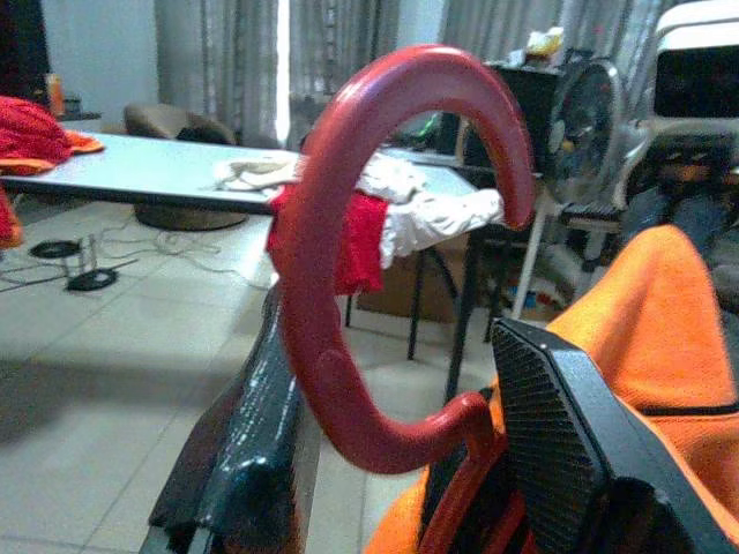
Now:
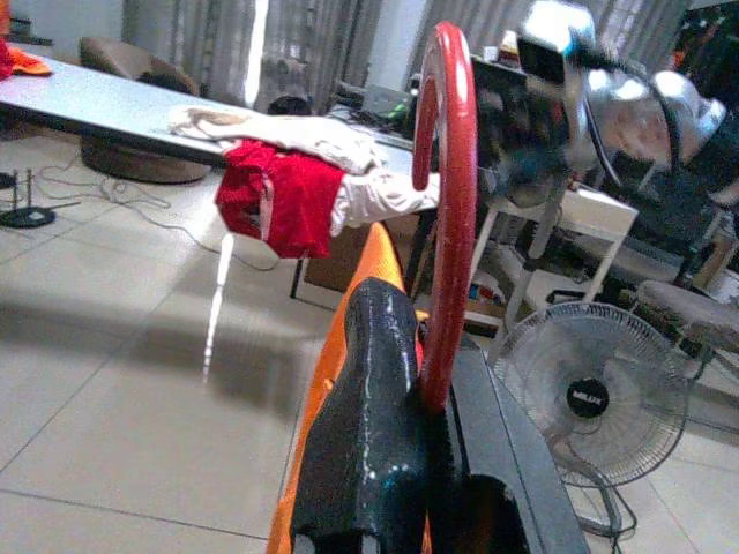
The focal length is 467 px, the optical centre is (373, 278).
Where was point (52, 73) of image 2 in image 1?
[104, 147]
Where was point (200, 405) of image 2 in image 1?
hidden
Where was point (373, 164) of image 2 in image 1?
[415, 190]
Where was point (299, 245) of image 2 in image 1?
[352, 281]
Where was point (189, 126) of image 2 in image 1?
[233, 179]
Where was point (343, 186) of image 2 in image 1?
[388, 217]
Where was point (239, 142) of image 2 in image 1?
[282, 188]
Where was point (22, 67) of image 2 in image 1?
[78, 147]
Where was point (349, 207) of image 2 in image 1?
[397, 237]
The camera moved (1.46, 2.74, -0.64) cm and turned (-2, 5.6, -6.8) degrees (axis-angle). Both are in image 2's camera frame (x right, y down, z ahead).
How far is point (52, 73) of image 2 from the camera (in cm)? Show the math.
In image 1: (104, 147)
Lens distortion: small
Corrected for the turn = (104, 147) rotated by (2, -5.6, 6.8) degrees = (56, 84)
Disparity in y = 84 − 73 = 11 px
Pixels from centre = 84 − 278 = -194 px
Depth = (focal length × move down − pixels from centre × move ahead) / disparity = (467 × 2.74 − (-194) × (-0.64)) / 11 = (1279.58 − 124.16) / 11 = 1155.42 / 11 = 105.0 cm
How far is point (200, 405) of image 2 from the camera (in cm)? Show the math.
In image 1: hidden, so can't triangulate
Depth ≈ 116.8 cm
